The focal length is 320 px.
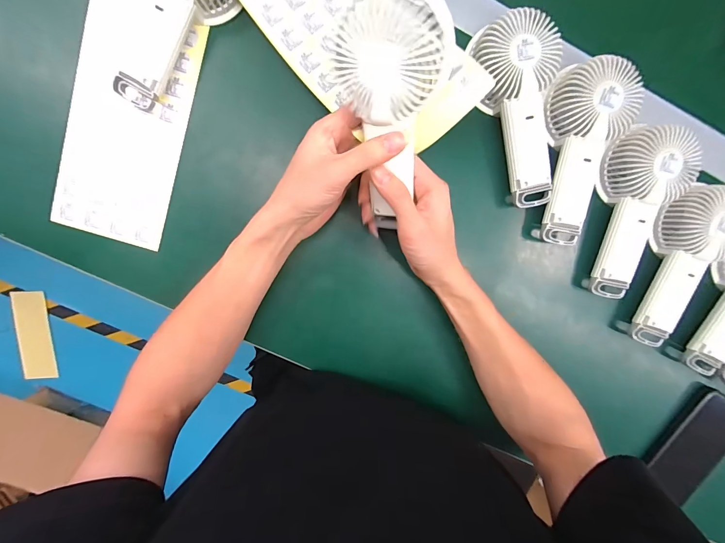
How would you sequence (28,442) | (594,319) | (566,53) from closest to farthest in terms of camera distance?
(566,53) → (594,319) → (28,442)

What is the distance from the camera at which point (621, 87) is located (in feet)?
0.98

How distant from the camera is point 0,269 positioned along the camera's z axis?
3.542 ft

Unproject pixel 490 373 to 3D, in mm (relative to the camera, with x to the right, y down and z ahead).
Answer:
(134, 106, 338)

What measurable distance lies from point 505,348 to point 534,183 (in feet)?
0.55

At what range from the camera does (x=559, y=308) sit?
1.277 feet

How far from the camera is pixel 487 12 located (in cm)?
31.9

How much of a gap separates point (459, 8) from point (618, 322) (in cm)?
39.0

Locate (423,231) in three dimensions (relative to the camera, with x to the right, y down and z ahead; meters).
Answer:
(0.051, -0.033, 0.270)

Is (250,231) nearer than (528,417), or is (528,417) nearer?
(250,231)

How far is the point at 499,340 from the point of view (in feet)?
1.02

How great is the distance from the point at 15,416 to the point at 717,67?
162.8cm

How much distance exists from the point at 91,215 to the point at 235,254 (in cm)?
17.8

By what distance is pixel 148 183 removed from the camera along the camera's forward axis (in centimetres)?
33.5

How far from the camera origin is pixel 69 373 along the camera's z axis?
113.6cm

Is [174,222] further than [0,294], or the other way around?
[0,294]

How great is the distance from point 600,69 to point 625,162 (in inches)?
3.72

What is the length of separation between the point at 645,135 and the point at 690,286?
168 millimetres

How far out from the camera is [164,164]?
33.5 centimetres

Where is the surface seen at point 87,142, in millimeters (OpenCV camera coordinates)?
(-277, -130, 325)

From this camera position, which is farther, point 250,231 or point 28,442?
point 28,442

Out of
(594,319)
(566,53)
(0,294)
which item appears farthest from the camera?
(0,294)

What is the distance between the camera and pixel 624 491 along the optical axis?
20.7cm
